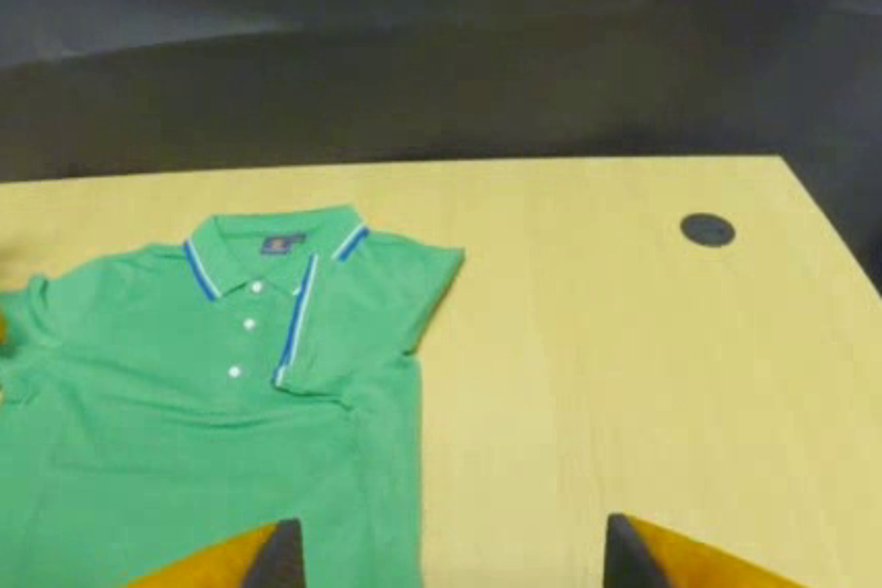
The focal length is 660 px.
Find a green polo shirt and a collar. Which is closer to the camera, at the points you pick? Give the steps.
Green polo shirt: at (200, 370), depth ~ 48.6 cm
Collar: at (328, 232), depth ~ 62.7 cm
Depths: 48.6 < 62.7
Closer to the camera: green polo shirt
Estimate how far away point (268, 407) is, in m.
0.451
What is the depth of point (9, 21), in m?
0.617
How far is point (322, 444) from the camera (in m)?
0.422
